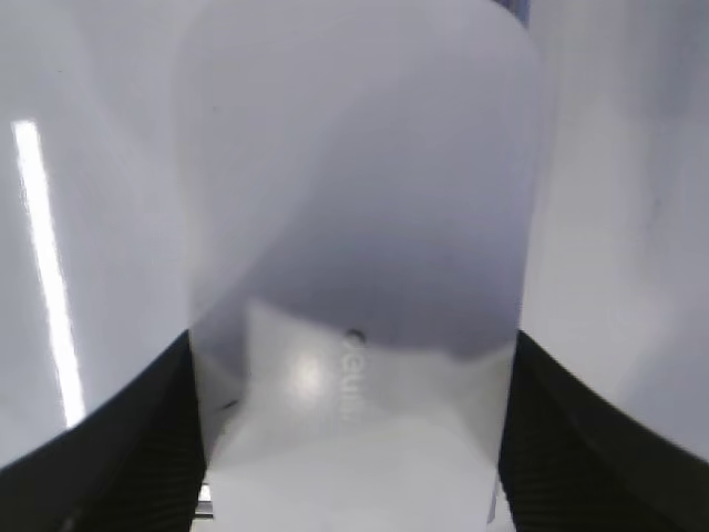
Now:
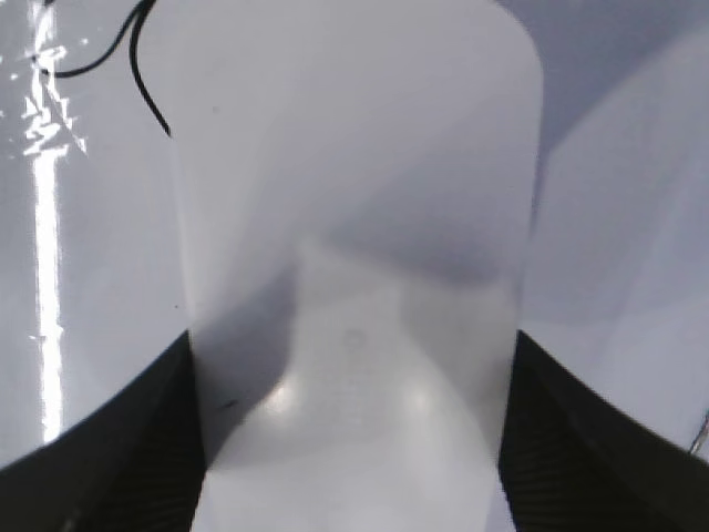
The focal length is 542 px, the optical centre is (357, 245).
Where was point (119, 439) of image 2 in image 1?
on the gripper
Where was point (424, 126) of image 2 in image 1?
out of view
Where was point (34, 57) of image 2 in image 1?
out of view
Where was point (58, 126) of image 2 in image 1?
out of view
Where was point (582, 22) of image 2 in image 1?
out of view
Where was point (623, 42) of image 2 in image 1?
out of view
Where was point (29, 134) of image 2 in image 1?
out of view
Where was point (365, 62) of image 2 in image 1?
out of view
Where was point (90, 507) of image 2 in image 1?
on the gripper
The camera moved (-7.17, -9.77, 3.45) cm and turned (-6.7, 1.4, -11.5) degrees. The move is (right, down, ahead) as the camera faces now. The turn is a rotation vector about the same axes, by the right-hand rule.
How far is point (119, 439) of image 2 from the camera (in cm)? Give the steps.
Match in image 1: it moves with the camera, so can't triangulate
Estimated depth ≈ 7.7 cm
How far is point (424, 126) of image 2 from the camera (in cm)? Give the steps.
Match in image 1: out of view, so can't triangulate
Estimated depth ≈ 9.1 cm
